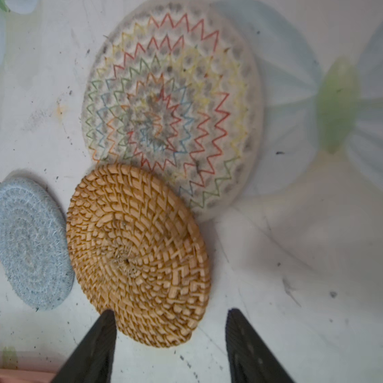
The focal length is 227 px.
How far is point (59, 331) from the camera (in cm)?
19.8
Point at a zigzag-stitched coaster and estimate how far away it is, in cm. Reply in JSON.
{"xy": [169, 93], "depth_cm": 11.5}
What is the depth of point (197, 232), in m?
0.112
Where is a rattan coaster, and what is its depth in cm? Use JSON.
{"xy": [137, 255], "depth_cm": 13.4}
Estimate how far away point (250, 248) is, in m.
0.111
